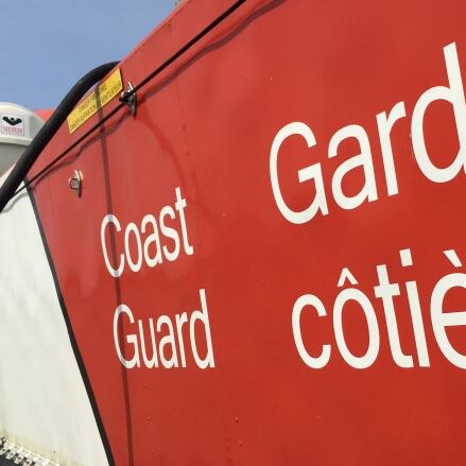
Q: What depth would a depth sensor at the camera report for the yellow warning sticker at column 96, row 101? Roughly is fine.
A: around 11 feet
